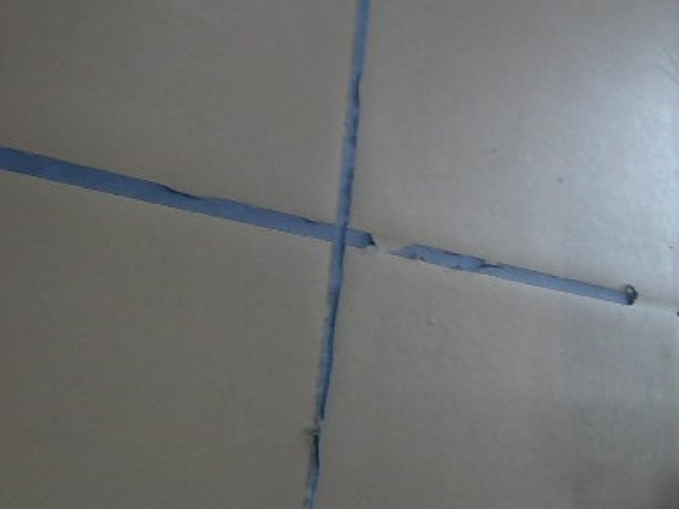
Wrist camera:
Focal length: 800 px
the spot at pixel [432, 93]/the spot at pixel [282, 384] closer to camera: spot at pixel [282, 384]
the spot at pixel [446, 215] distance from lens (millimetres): 505
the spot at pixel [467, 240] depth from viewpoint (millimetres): 517
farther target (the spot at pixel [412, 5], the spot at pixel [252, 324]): spot at pixel [412, 5]
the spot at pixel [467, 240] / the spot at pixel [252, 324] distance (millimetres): 173
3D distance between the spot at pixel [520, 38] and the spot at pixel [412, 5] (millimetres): 107
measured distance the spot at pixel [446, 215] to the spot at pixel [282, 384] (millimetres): 160
